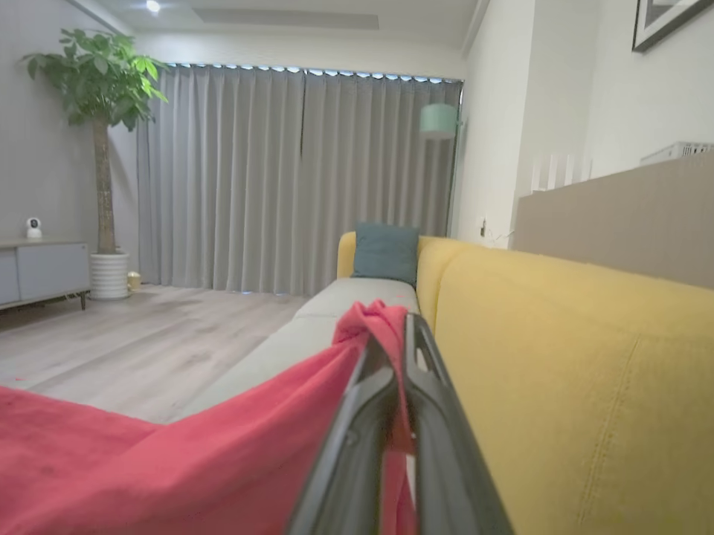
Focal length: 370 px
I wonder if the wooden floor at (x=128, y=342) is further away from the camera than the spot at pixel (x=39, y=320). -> Nope
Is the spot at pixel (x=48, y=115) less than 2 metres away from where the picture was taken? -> Nope
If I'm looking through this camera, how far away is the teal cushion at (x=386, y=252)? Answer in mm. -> It's about 2583 millimetres away.
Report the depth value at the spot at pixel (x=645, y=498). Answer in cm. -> 27.0 centimetres from the camera.
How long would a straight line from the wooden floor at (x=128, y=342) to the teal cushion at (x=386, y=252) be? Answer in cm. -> Somewhere around 162.7 centimetres.
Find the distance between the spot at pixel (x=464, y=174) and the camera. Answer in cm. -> Roughly 283.1 centimetres from the viewpoint.
